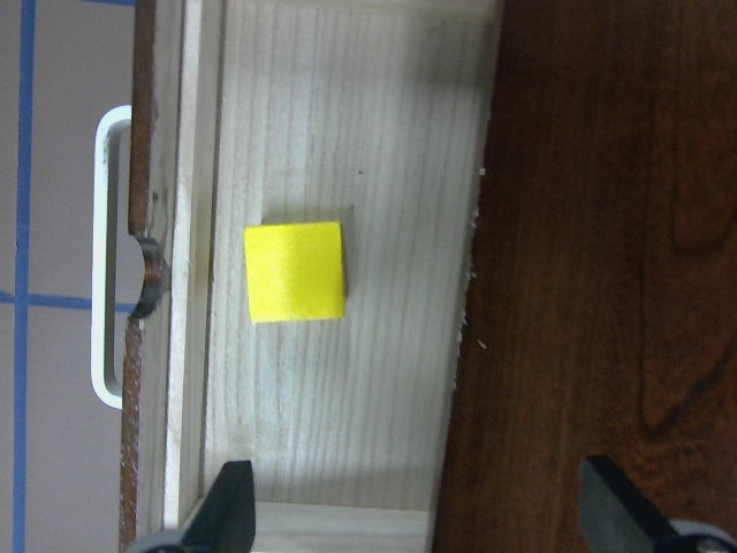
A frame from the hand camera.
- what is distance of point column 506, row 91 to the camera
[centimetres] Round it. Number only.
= 23
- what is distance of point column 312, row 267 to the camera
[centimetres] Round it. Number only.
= 27
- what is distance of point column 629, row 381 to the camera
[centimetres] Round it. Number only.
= 25
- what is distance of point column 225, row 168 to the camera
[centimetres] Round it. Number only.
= 31
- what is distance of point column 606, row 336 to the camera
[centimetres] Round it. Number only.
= 25
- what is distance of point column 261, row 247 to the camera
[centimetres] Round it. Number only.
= 27
